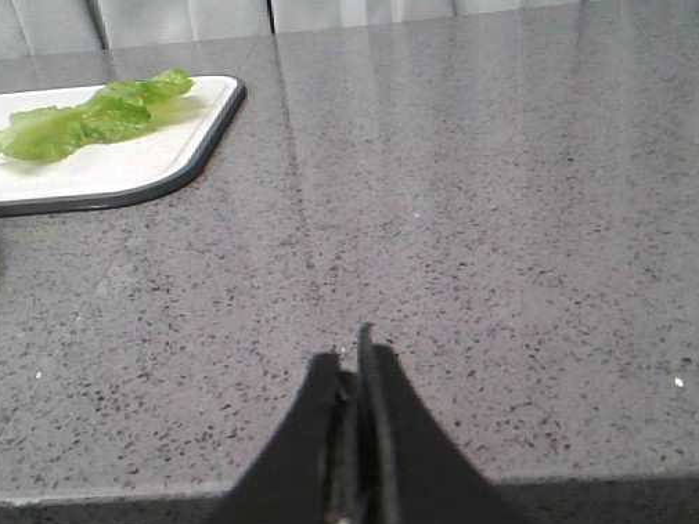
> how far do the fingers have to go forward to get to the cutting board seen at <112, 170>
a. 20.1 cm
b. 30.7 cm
b
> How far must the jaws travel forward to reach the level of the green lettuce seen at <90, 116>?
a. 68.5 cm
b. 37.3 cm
b
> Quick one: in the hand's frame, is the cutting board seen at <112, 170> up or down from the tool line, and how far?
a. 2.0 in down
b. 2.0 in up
a
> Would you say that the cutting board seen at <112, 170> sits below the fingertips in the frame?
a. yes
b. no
b
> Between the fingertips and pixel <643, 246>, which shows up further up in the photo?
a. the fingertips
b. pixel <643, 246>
b
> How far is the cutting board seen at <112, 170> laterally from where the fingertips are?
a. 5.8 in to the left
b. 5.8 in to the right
a
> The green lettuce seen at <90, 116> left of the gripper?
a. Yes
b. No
a
